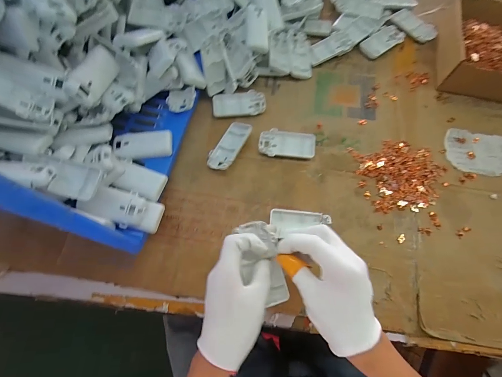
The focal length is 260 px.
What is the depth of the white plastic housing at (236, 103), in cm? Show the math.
Edge pixels: (212, 105), (266, 102)
True size ≈ 10.2 cm
Size in pixels = √((266 - 212)² + (105 - 102)²) = 54 px
Distance = focal length · true size / size in pixels = 260 · 10.2 / 54 = 49.1 cm
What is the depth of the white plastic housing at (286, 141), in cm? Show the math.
Edge pixels: (258, 142), (315, 145)
True size ≈ 10.2 cm
Size in pixels = √((315 - 258)² + (145 - 142)²) = 57 px
Distance = focal length · true size / size in pixels = 260 · 10.2 / 57 = 46.5 cm
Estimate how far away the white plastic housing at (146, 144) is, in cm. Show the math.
Edge pixels: (113, 148), (172, 143)
True size ≈ 9.8 cm
Size in pixels = √((172 - 113)² + (148 - 143)²) = 59 px
Distance = focal length · true size / size in pixels = 260 · 9.8 / 59 = 43.2 cm
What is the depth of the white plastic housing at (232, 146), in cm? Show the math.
Edge pixels: (244, 123), (212, 169)
True size ≈ 9.8 cm
Size in pixels = √((244 - 212)² + (169 - 123)²) = 56 px
Distance = focal length · true size / size in pixels = 260 · 9.8 / 56 = 45.5 cm
